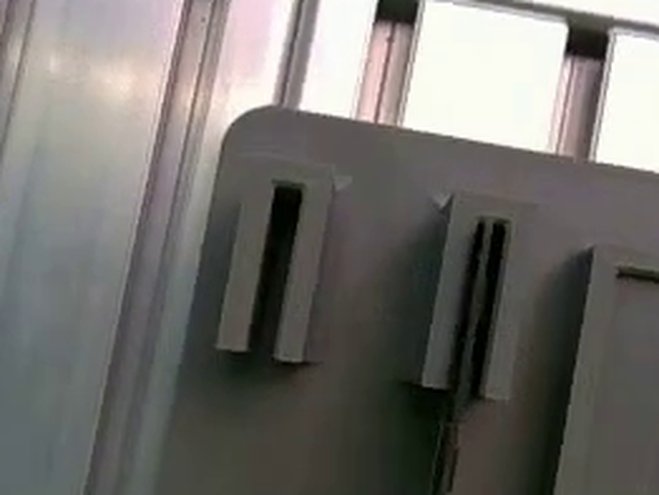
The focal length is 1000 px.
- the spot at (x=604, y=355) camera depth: 185 millimetres
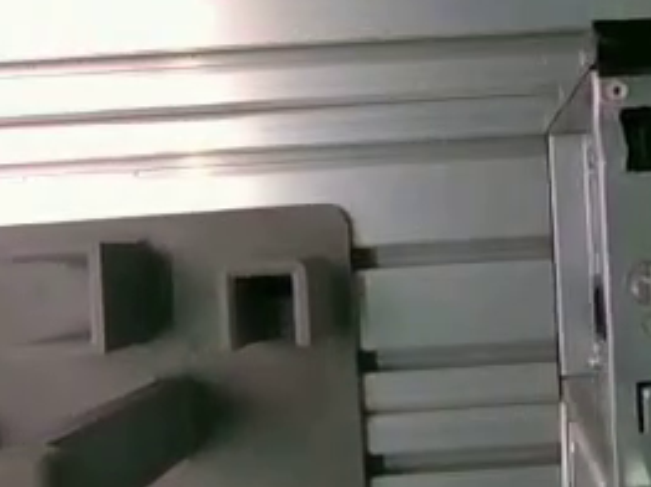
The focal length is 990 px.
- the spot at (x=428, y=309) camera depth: 378 millimetres
